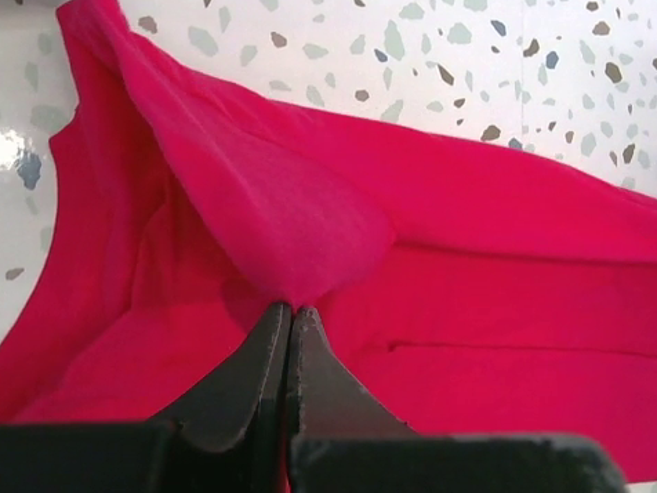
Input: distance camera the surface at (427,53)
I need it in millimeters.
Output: 376 millimeters.
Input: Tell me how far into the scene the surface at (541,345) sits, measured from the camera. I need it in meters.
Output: 0.424 meters.
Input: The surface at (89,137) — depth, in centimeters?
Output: 28.0 centimeters.
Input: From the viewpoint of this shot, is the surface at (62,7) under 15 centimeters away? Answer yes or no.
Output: No.
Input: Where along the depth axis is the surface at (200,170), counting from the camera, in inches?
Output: 9.7 inches.
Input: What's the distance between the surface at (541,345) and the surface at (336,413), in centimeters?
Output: 38.9 centimeters.
